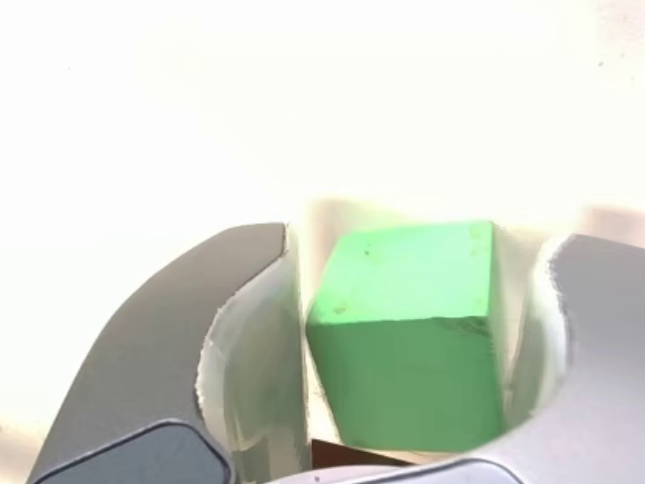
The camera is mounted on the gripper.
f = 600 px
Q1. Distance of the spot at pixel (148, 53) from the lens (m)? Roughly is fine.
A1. 0.15

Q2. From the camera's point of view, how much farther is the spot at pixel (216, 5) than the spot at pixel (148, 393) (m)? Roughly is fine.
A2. 0.07

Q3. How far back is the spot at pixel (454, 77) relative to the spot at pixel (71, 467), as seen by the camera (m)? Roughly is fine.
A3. 0.07

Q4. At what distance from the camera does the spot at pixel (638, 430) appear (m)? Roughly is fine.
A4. 0.06

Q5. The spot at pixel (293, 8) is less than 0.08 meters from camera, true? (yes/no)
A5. no

